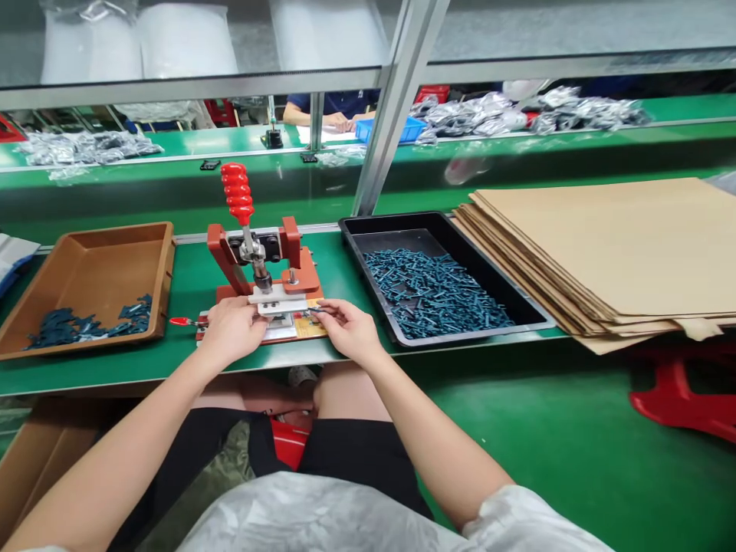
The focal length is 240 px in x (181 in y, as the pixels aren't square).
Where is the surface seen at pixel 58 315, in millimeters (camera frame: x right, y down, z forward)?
(-564, 100, 298)

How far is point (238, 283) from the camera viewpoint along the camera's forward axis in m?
0.328

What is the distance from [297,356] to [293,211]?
3.918 feet

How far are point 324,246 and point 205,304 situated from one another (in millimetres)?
313

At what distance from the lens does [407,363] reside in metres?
1.895

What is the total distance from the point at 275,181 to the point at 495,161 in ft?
3.803

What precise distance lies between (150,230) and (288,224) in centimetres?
46.0

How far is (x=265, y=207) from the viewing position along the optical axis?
140.7 cm

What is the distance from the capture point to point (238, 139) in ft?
9.899

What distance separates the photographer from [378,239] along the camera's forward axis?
61.1cm

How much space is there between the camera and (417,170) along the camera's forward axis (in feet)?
5.079

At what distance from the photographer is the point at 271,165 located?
41.91 inches

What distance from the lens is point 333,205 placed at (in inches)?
46.15

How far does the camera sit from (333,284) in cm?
55.1

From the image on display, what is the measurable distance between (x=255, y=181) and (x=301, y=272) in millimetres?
1253

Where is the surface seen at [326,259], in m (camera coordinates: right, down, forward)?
(-0.095, -0.052, 0.556)

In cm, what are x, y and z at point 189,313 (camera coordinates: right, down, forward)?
(-34.7, 10.0, 39.7)
